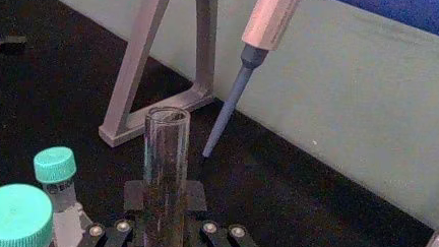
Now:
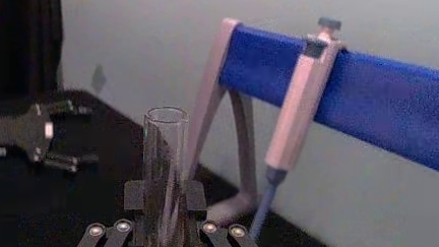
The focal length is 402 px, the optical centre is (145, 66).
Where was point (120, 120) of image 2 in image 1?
[58, 8]
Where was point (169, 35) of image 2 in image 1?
out of view
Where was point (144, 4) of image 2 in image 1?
out of view
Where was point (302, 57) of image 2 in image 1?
out of view
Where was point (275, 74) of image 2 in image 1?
out of view
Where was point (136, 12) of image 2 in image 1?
out of view
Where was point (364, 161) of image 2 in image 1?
[340, 48]
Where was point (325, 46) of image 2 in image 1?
out of view
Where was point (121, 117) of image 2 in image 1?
[59, 5]
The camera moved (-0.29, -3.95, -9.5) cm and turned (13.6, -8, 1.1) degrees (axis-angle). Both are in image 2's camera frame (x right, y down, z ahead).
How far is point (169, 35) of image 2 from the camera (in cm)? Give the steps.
Match in image 1: out of view, so can't triangulate
Depth ≈ 70.8 cm
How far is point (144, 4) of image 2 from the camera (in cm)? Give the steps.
Match in image 1: out of view, so can't triangulate
Depth ≈ 75.5 cm
